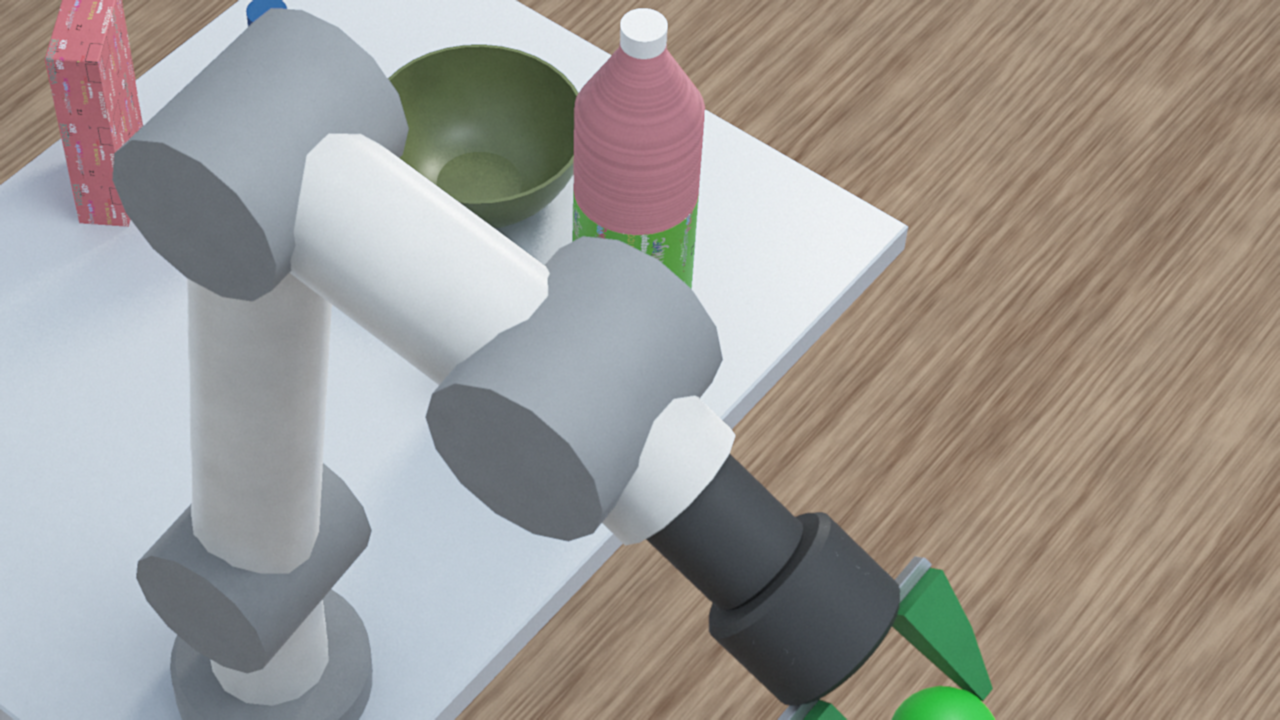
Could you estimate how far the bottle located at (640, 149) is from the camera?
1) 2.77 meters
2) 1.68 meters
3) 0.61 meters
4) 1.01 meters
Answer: 2)
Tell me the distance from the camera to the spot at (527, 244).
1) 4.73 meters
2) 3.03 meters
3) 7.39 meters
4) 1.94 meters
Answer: 4)
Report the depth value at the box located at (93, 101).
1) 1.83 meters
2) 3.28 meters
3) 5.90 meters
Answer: 1)
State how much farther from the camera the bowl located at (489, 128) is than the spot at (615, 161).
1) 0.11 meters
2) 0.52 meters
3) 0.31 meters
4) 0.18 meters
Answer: 3)
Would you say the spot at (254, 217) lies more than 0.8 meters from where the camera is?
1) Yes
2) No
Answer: 1)
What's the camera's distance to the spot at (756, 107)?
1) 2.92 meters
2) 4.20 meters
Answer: 1)
